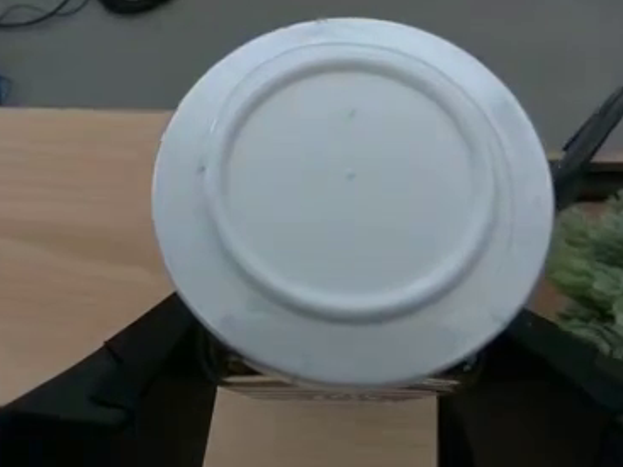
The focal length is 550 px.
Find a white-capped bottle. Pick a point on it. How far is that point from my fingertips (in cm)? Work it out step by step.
Where the fingertips would meet: at (330, 297), depth: about 10.9 cm
White-capped bottle: at (353, 177), depth: about 6.3 cm
Forward = object depth - fingertip depth = 6.3 - 10.9 = -4.6 cm
Right of the fingertips: about -0.2 cm
Down from the fingertips: about -2.2 cm
Distance = sqrt(forward^2 + right^2 + down^2) = sqrt((-4.6)^2 + (-0.2)^2 + (-2.2)^2) = 5.1 cm
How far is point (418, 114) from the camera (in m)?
0.065
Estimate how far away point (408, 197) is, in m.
0.062
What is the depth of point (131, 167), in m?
0.212
